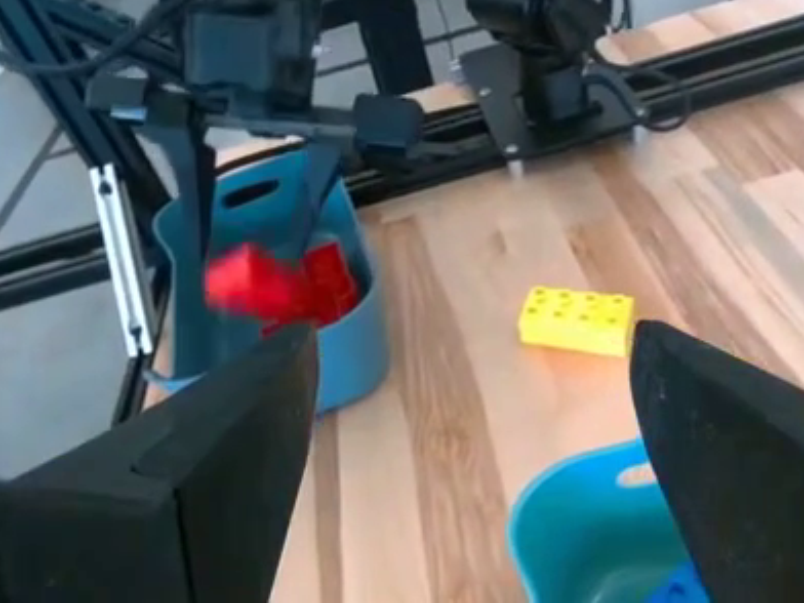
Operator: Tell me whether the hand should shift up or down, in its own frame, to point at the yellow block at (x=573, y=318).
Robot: Down.
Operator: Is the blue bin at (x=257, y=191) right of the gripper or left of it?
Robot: Left.
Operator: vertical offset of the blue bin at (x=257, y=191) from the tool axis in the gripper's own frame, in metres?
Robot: Down: 0.10 m.
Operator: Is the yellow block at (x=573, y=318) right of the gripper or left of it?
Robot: Right.
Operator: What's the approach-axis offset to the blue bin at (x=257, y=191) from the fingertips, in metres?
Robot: ~0.41 m.
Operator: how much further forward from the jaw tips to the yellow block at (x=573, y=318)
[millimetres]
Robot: ~261 mm.
